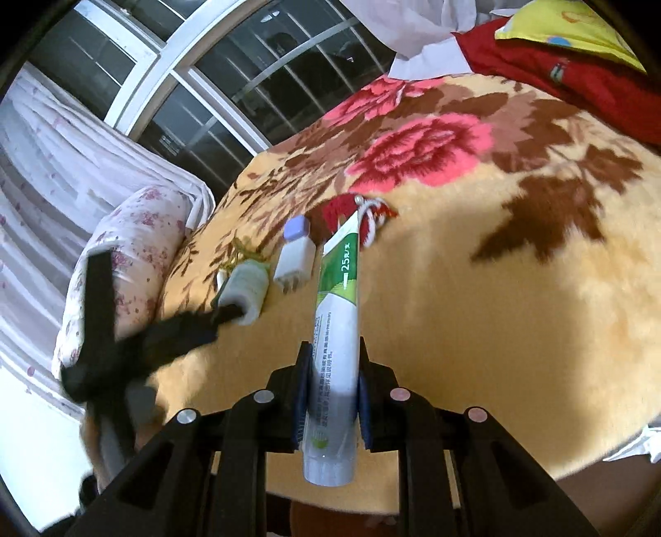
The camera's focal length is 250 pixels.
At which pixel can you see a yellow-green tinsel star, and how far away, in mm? This photo doesn't show any yellow-green tinsel star.
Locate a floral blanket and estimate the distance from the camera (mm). x=495, y=289, 112 millimetres
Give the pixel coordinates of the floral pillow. x=124, y=264
